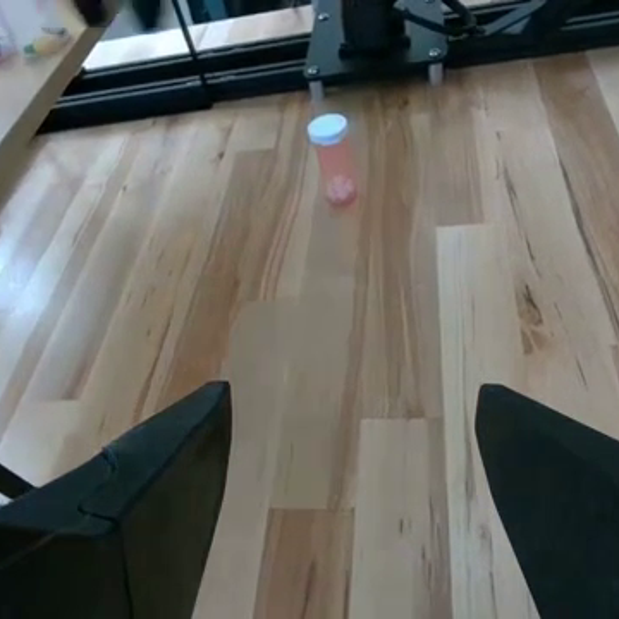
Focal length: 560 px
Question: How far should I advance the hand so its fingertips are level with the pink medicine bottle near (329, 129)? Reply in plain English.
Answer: To be level with the pink medicine bottle near (329, 129), the gripper must still advance 29 centimeters.

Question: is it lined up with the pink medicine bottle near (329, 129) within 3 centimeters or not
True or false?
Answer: false

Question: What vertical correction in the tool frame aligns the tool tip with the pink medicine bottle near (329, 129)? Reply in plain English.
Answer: The up/down offset of the pink medicine bottle near (329, 129) from the tool axis, in the gripper's own frame, is 4 centimeters up.

